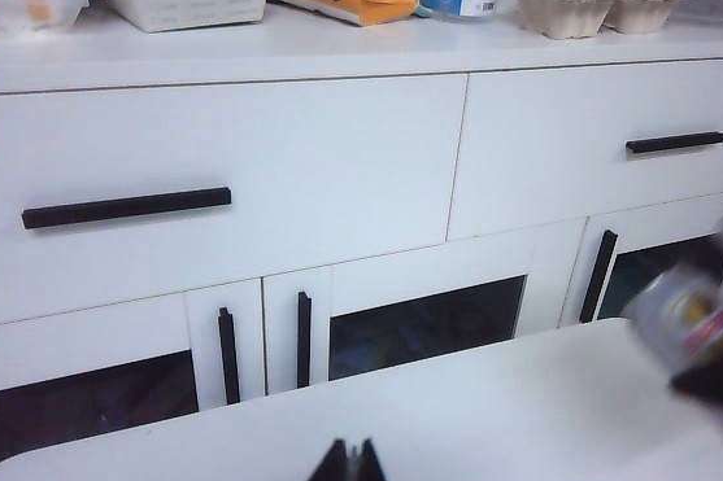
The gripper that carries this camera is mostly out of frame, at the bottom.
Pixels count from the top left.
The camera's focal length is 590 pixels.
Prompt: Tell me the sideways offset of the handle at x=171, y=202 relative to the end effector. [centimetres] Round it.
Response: I need to move sideways to line up with the handle at x=171, y=202, and the move is 19cm left.

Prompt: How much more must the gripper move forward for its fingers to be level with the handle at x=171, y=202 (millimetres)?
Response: The approach-axis offset between the TCP and the handle at x=171, y=202 is 362mm.

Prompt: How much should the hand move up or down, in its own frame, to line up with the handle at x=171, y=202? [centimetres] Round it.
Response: The up/down move of the end effector in its own frame that lines it up with the handle at x=171, y=202 is 14cm down.

